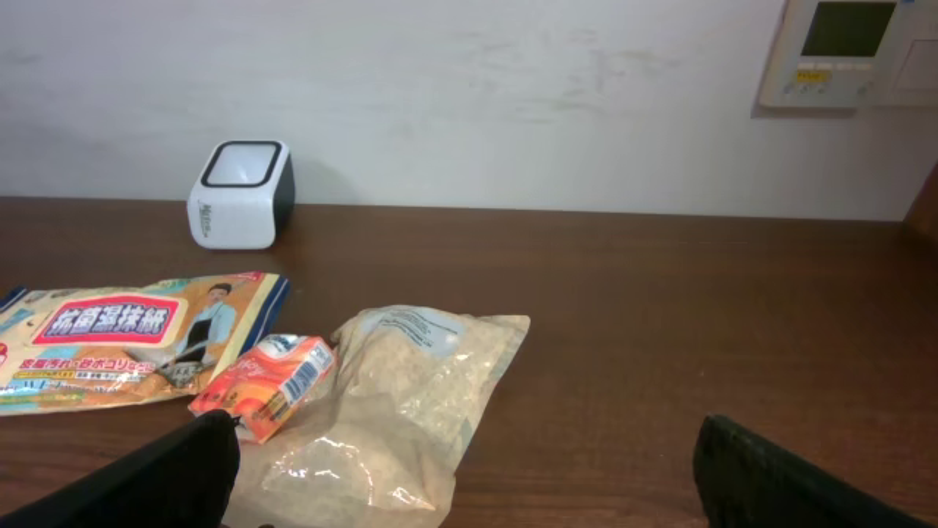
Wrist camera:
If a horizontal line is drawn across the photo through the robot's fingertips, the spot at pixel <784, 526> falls below it.
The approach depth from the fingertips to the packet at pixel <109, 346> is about 19.9 centimeters.
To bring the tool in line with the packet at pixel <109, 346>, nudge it left.
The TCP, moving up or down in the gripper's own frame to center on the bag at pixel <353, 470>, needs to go 12.6 centimeters down.
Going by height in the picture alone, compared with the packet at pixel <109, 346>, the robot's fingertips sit lower.
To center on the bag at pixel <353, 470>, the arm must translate left.
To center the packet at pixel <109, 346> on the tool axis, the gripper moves 24.8 centimeters left and 11.8 centimeters down.
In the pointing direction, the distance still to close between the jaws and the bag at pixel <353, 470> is 10.4 centimeters.
